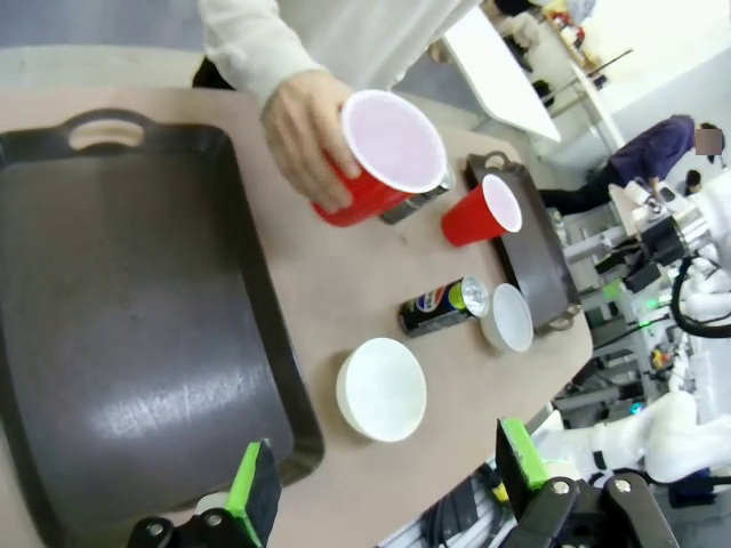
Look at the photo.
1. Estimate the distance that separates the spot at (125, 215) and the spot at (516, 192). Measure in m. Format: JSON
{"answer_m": 0.83}
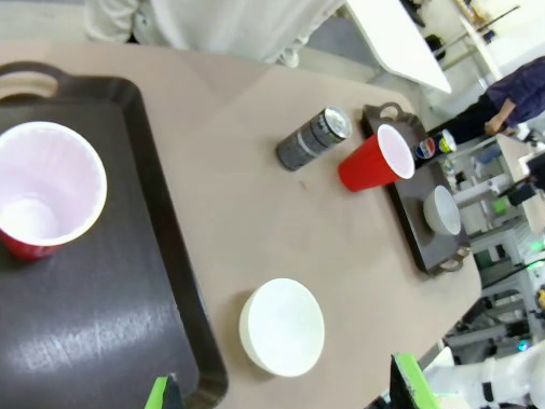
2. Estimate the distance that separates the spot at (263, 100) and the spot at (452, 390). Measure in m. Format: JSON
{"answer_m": 0.77}
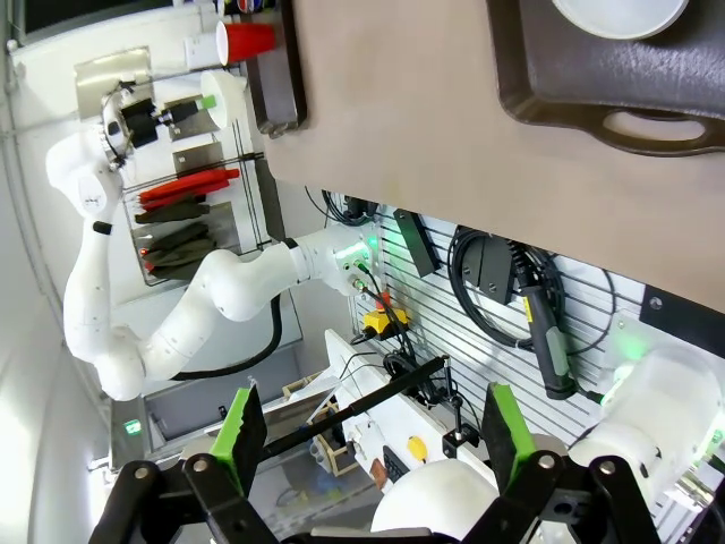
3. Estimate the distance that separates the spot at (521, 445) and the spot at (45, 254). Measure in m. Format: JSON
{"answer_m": 5.05}
